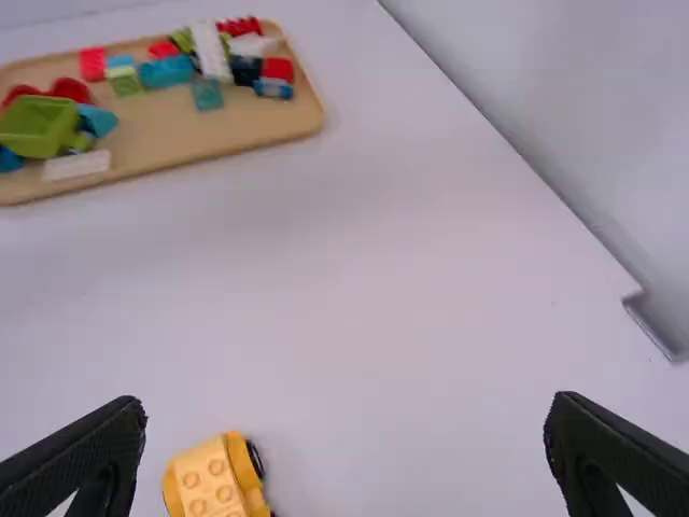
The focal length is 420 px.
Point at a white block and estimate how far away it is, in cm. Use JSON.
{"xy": [62, 167], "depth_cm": 43.8}
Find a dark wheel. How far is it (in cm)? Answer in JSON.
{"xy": [256, 462], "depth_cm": 28.1}
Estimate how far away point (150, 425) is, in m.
0.311
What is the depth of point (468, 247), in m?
0.407
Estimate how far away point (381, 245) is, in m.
0.406
